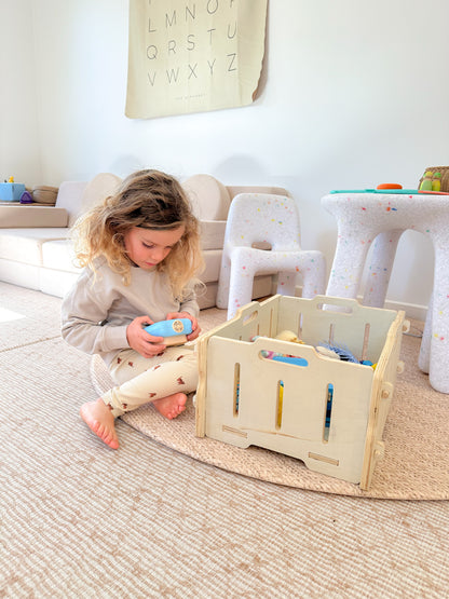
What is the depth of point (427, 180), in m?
1.216
